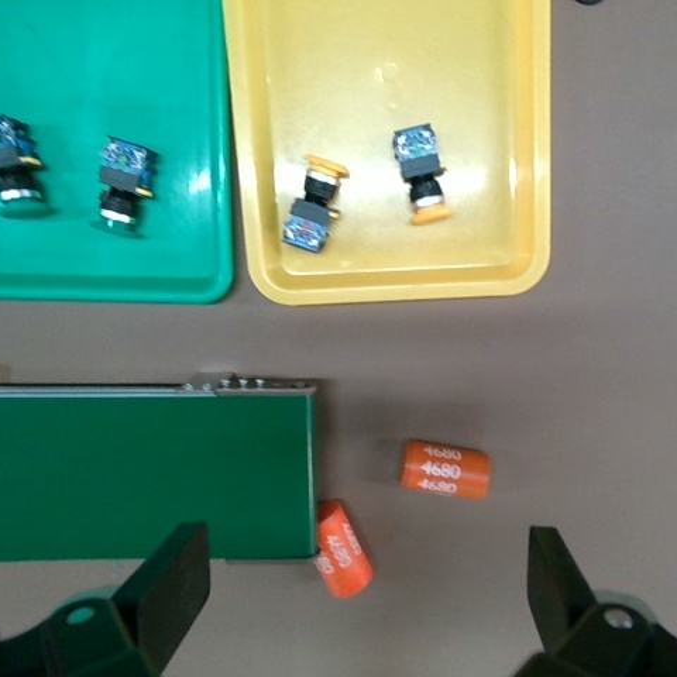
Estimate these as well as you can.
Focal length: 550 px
Operator: Figure out if the end effector must move up or down in its own image frame to point at the yellow tray at pixel <380, 58>.
Robot: Go up.
Operator: how far do the fingers have to go forward to get to the yellow tray at pixel <380, 58>
(in m)
Robot: Roughly 0.341 m ahead of the tips.
